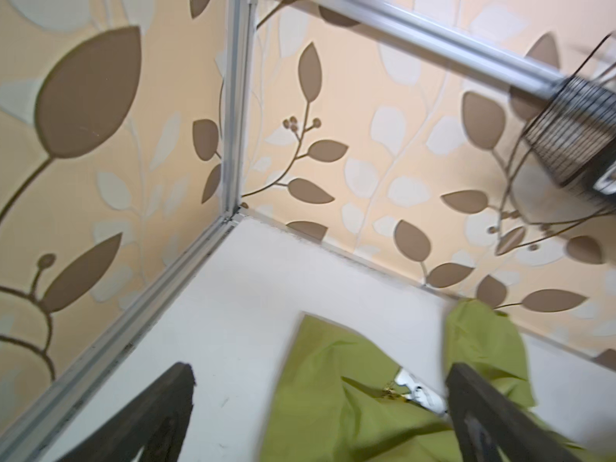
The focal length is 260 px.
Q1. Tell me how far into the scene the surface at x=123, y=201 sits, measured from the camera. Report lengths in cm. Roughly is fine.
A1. about 32 centimeters

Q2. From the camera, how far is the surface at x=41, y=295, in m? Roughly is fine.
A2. about 0.27 meters

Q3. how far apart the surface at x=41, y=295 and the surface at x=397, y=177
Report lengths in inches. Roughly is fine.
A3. about 21 inches

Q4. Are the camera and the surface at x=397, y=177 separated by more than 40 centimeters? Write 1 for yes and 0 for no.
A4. 1

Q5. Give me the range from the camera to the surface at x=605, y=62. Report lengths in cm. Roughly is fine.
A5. about 34 centimeters

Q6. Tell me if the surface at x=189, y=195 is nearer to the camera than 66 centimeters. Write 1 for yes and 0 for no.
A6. 1

